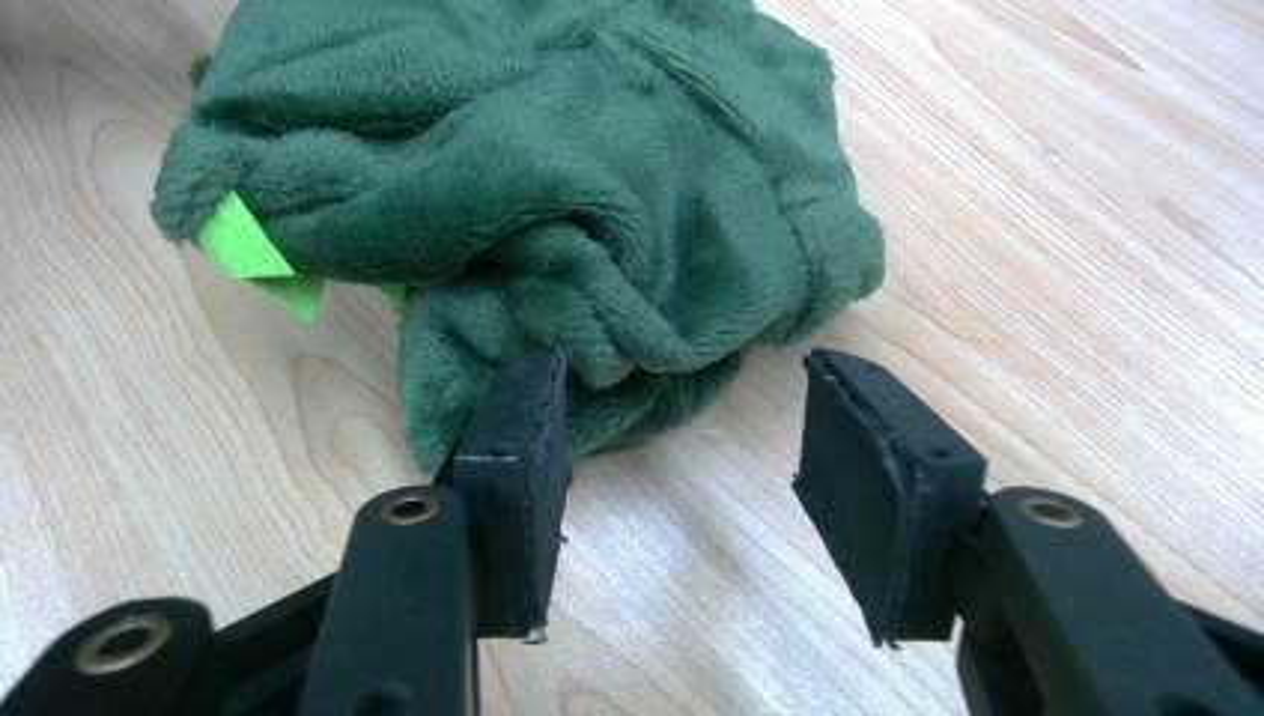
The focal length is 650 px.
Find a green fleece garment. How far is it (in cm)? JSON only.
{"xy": [558, 159], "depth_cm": 10.3}
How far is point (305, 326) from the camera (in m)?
0.158
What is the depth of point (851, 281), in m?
0.126
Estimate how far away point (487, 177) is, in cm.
10.2
